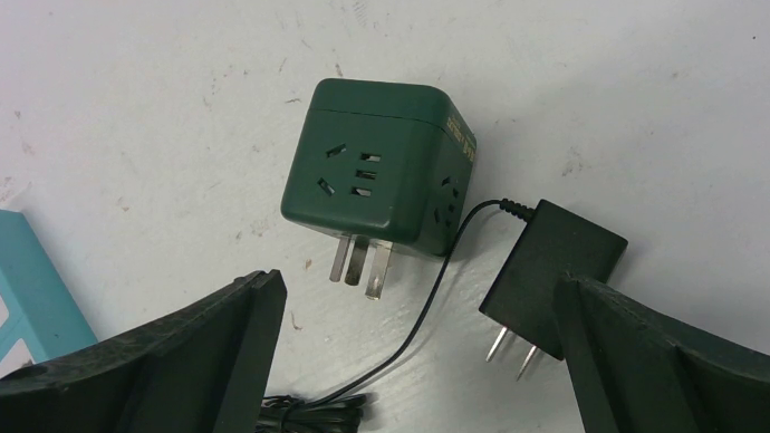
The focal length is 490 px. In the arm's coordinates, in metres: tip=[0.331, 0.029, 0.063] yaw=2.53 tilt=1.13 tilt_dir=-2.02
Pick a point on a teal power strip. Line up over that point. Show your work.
Teal power strip: pixel (21, 323)
Where the gripper would land: (468, 296)
Offset right in the image ≈ -0.231 m
Offset up in the image ≈ -0.010 m
Image right, in the arm's axes = (cos(yaw), sin(yaw)) = (cos(2.53), sin(2.53)) = (-0.819, 0.574)
Image up, in the arm's axes = (-sin(yaw), cos(yaw)) = (-0.574, -0.819)
Move = offset right · image right + offset up · image up = -0.231 · (-0.819, 0.574) + (-0.010) · (-0.574, -0.819) = (0.195, -0.124) m
New position = tip + move = (0.331, 0.029) + (0.195, -0.124) = (0.526, -0.095) m
Distance to move = √(0.195² + (-0.124)²) = 0.231 m
Lined up before the move (within 0.02 m)? 0.231 ≥ 0.02, so no
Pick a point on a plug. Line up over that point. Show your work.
Plug: pixel (386, 148)
Where the gripper would land: (468, 296)
Offset right in the image ≈ -0.014 m
Offset up in the image ≈ 0.048 m
Image right, in the arm's axes = (cos(yaw), sin(yaw)) = (cos(2.53), sin(2.53)) = (-0.819, 0.574)
Image up, in the arm's axes = (-sin(yaw), cos(yaw)) = (-0.574, -0.819)
Move = offset right · image right + offset up · image up = -0.014 · (-0.819, 0.574) + 0.048 · (-0.574, -0.819) = (-0.016, -0.047) m
New position = tip + move = (0.331, 0.029) + (-0.016, -0.047) = (0.315, -0.018) m
Distance to move = √((-0.016)² + (-0.047)²) = 0.050 m
Lined up before the move (within 0.02 m)? 0.050 ≥ 0.02, so no
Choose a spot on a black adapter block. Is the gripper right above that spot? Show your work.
Black adapter block: pixel (567, 244)
Where the gripper would land: (468, 296)
Offset right in the image ≈ 0.043 m
Offset up in the image ≈ 0.015 m
Image right, in the arm's axes = (cos(yaw), sin(yaw)) = (cos(2.53), sin(2.53)) = (-0.819, 0.574)
Image up, in the arm's axes = (-sin(yaw), cos(yaw)) = (-0.574, -0.819)
Move = offset right · image right + offset up · image up = 0.043 · (-0.819, 0.574) + 0.015 · (-0.574, -0.819) = (-0.044, 0.012) m
New position = tip + move = (0.331, 0.029) + (-0.044, 0.012) = (0.287, 0.041) m
Distance to move = √((-0.044)² + 0.012²) = 0.046 m
Lined up (within 0.02 m)? 0.046 ≥ 0.02, so no
